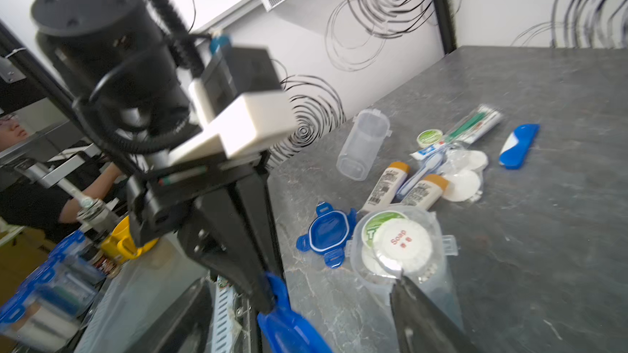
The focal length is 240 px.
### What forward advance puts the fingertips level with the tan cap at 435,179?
about 26.2 centimeters

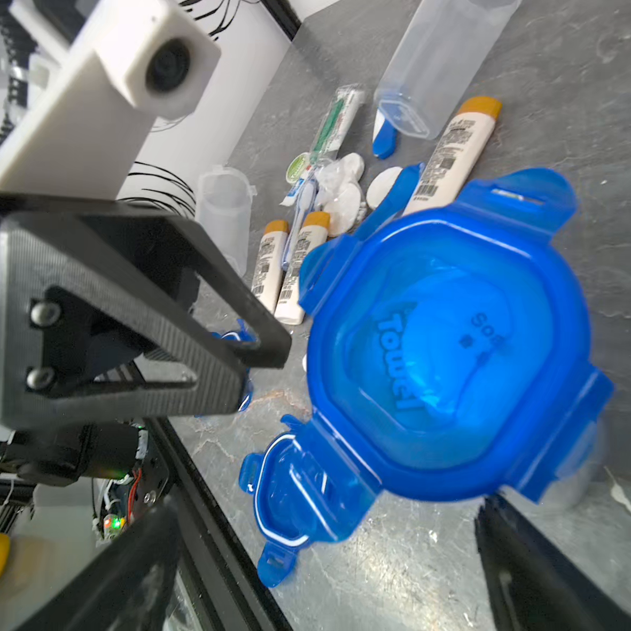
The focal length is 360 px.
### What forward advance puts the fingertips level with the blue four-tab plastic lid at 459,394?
about 1.6 centimeters

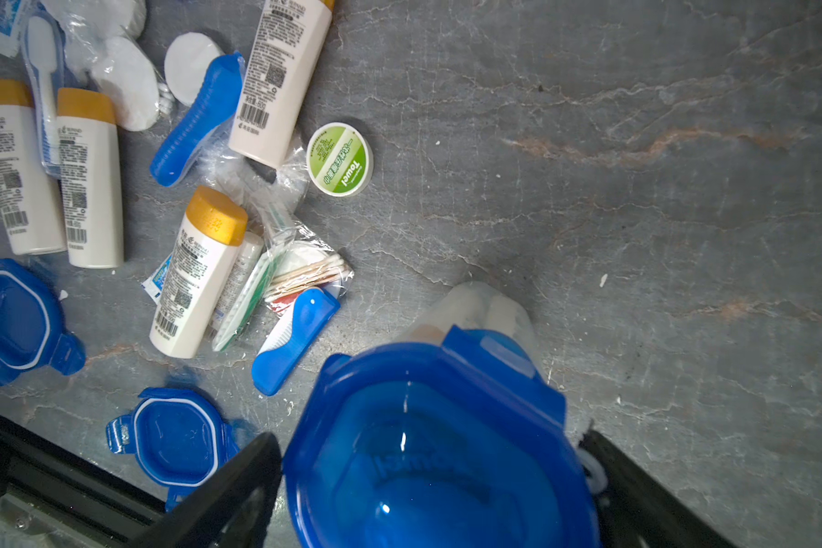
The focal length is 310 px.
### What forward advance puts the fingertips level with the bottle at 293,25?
about 16.9 centimeters

